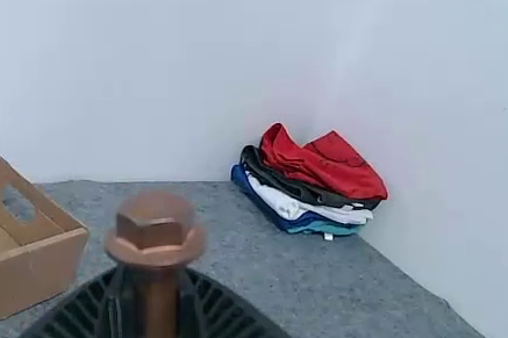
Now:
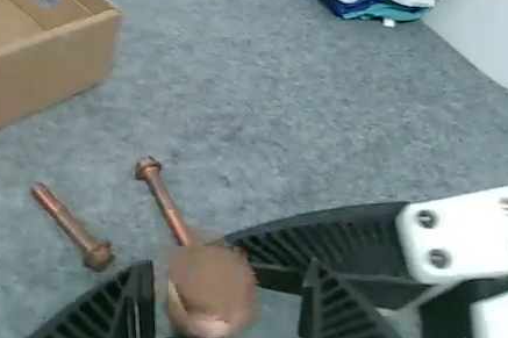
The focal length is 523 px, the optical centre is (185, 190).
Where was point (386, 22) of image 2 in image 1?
[326, 236]
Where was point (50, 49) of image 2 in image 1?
[20, 262]
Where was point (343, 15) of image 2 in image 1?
[287, 230]
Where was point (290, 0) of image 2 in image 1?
[239, 216]
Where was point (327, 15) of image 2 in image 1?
[273, 229]
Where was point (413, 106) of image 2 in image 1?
[356, 314]
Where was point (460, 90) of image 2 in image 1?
[398, 299]
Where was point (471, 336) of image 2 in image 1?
out of view
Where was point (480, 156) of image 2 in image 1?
out of view
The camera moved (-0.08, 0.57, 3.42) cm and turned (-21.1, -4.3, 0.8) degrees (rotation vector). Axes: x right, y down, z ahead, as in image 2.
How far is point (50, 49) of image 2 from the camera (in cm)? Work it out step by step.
Same point in image 1: (20, 262)
Lens distortion: small
Corrected for the turn = (20, 262) rotated by (21.1, 4.3, -0.8) degrees = (60, 69)
Disparity in y = 69 − 49 = 20 px
Pixels from centre = 69 − 190 = -121 px
Depth = (focal length × move down − pixels from centre × move ahead) ÷ disparity = (523 × 0.57 − (-121) × 3.42) ÷ 20 = (298.11 − (-413.82)) ÷ 20 = 711.93 ÷ 20 = 35.6 cm
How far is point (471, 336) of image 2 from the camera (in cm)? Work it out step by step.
Same point in image 1: out of view, so can't triangulate
Estimated depth ≈ 11.9 cm
